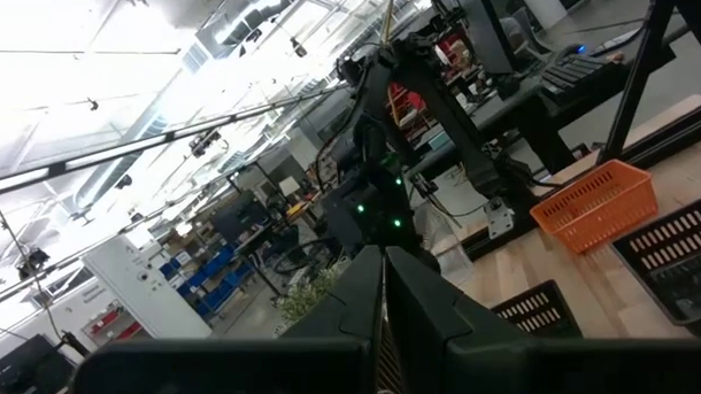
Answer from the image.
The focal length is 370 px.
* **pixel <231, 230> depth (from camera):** 4.35 m
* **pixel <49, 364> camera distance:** 2.34 m
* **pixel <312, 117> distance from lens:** 4.46 m
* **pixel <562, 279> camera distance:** 0.54 m
